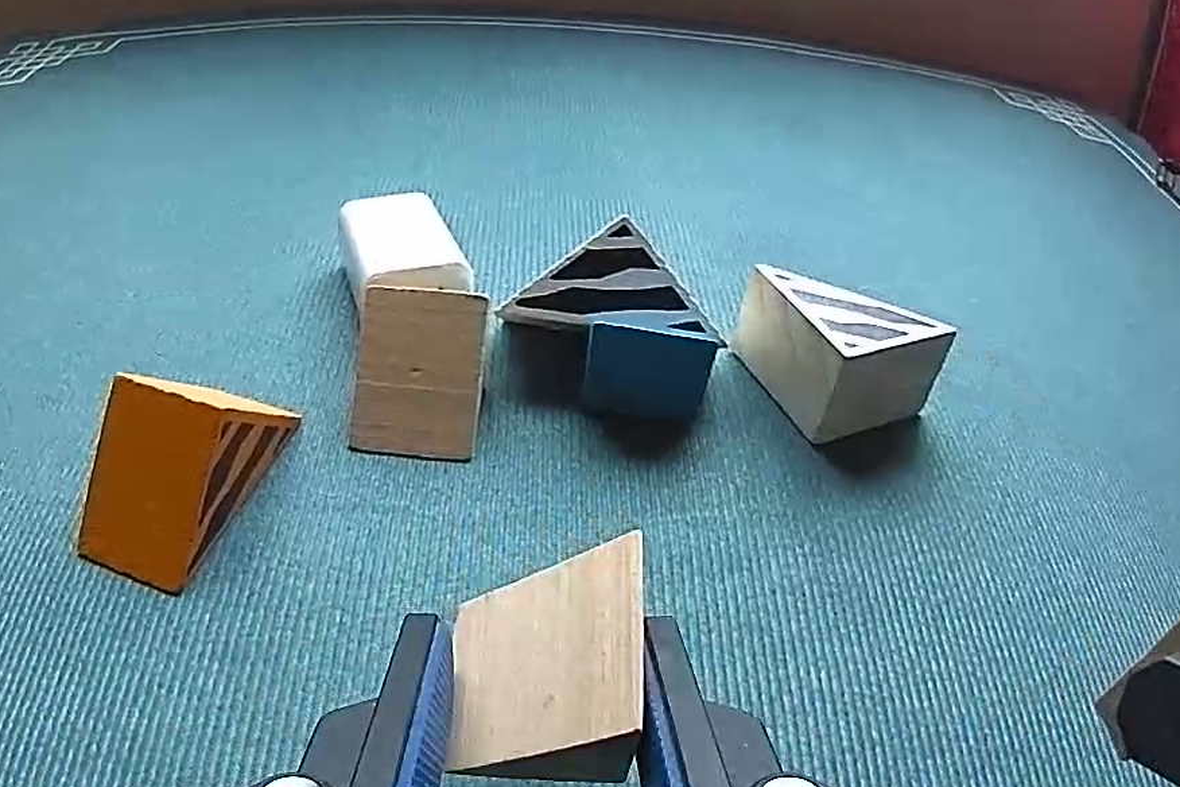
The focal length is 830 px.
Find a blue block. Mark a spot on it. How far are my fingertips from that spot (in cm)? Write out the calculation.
Where the fingertips would meet: at (529, 636), depth ≈ 13.1 cm
Blue block: at (640, 364), depth ≈ 19.4 cm
Ahead = object depth - fingertip depth = 19.4 - 13.1 = 6.3 cm
Right of the fingertips ≈ 2.6 cm
Down from the fingertips ≈ -4.8 cm
Straight-line distance = sqrt(ahead^2 + right^2 + down^2) = sqrt(6.3^2 + 2.6^2 + (-4.8)^2) = 8.3 cm
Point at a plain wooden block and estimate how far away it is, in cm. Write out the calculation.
Pixel: (550, 650)
Edges: (543, 777), (552, 567)
Size in pixels = sqrt((552 - 543)^2 + (777 - 567)^2) = 210 px
Physical size ≈ 2.9 cm
Distance from the camera = focal length * physical size / size in pixels = 830 * 2.9 / 210 = 11.5 cm
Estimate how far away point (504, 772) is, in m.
0.108
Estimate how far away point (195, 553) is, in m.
0.161
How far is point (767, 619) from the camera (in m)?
0.163
